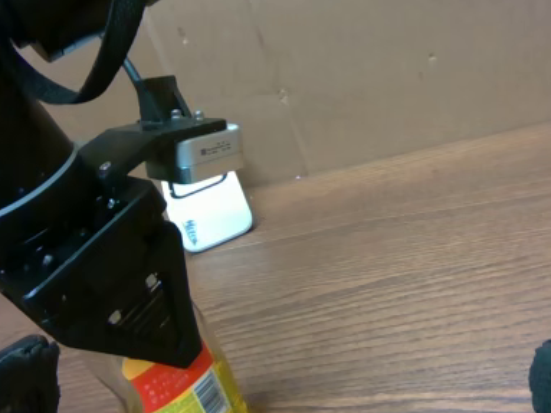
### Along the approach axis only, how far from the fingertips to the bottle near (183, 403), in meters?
0.102 m

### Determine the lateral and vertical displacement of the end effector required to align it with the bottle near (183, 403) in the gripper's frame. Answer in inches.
2.6 in to the left; 5.1 in down

